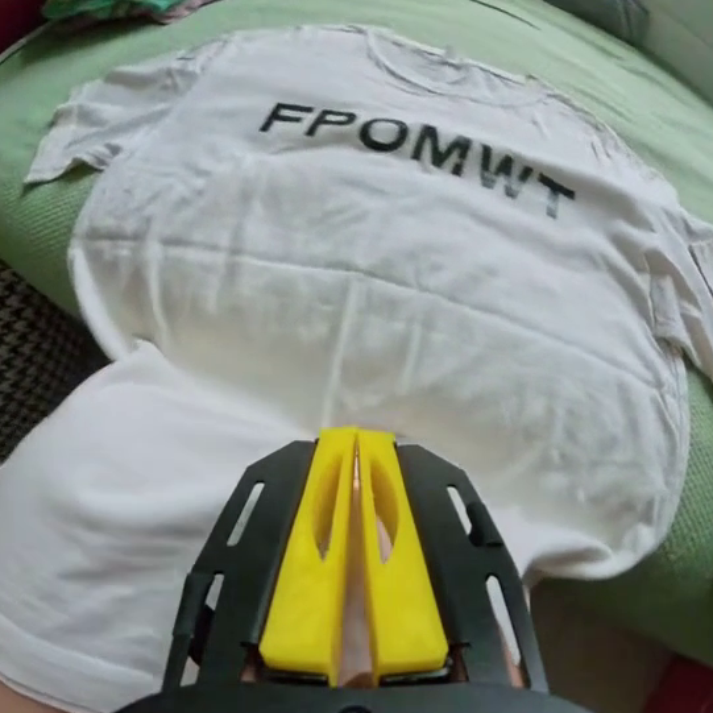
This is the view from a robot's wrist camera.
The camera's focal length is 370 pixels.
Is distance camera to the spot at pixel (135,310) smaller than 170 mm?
No

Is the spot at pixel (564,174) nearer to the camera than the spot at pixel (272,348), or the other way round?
The spot at pixel (272,348)

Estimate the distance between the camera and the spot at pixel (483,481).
199 mm

